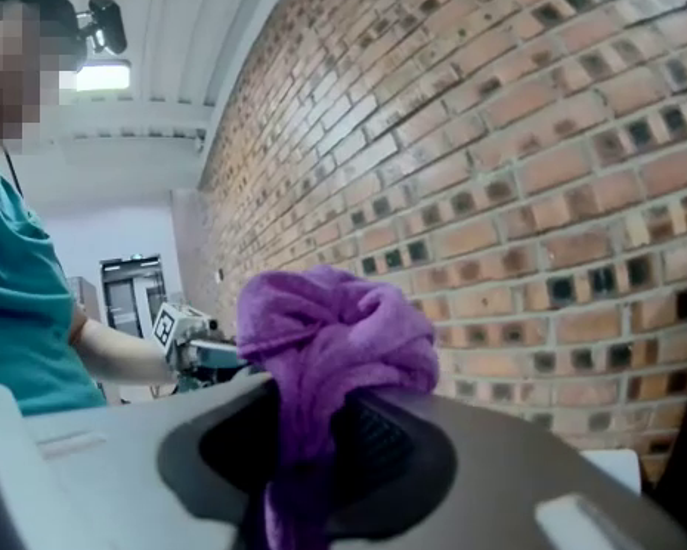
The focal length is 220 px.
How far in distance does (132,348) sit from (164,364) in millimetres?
73

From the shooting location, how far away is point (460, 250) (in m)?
0.397

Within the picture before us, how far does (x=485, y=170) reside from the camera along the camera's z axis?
33.5 cm

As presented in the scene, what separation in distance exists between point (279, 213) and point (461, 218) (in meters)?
0.652

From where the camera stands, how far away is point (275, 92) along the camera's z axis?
0.709 metres

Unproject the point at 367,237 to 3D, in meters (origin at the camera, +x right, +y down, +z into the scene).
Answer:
(0.059, -0.093, 0.547)

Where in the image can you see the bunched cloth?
(328, 343)

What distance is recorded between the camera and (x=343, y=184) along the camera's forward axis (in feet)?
1.866

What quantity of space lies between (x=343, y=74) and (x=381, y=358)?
695 millimetres

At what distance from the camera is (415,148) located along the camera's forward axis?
1.356 feet

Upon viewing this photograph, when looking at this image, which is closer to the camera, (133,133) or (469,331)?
(469,331)

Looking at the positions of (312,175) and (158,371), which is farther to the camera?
(312,175)

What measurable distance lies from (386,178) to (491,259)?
0.274 m

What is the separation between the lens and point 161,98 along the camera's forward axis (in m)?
1.155

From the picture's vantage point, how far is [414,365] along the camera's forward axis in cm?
9.4

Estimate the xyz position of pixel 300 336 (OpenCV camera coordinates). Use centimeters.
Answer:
(-1.8, 2.7, 9.3)

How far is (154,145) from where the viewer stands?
4.816 ft

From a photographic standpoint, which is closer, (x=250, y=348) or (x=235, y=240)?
(x=250, y=348)
